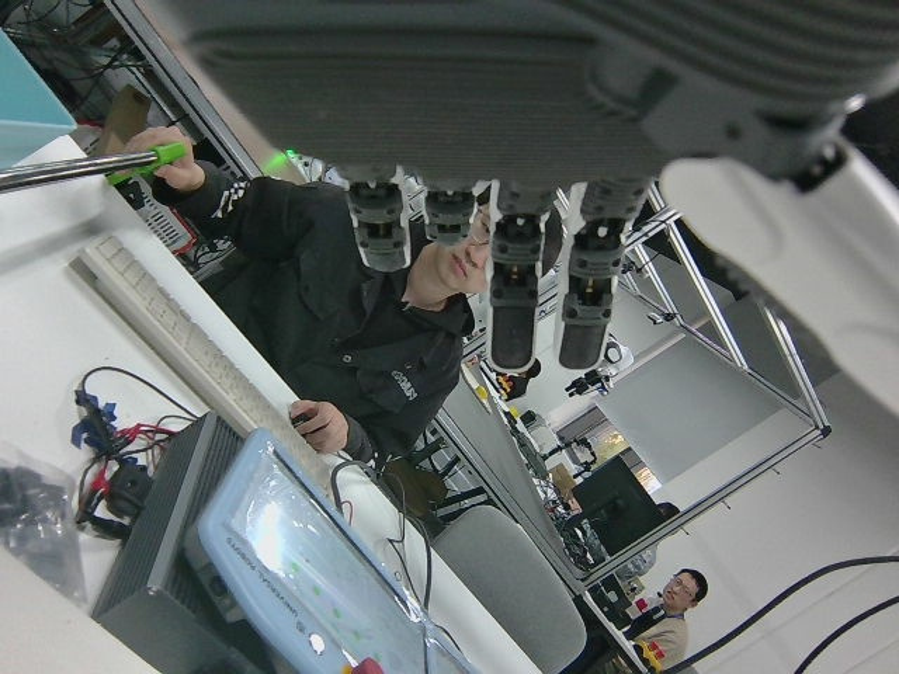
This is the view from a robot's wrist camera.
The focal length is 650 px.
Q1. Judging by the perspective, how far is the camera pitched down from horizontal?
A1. 5 deg.

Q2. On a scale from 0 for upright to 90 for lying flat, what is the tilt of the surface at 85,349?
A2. 90 deg.

